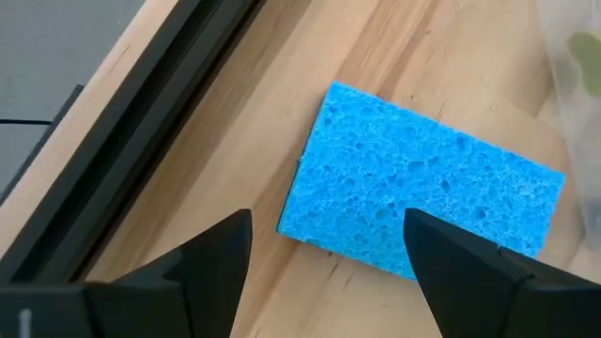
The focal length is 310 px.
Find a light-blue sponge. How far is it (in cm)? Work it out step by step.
Location: (387, 162)
Edge pixels: (302, 155), (539, 248)
Size in pixels = √((539 - 302)² + (248 - 155)²) = 255 px
Actual size ≈ 10.1 cm
Depth = focal length · actual size / size in pixels = 310 · 10.1 / 255 = 12.3 cm
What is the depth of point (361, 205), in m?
0.114
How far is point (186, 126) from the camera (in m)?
0.123
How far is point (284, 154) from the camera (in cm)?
12.6
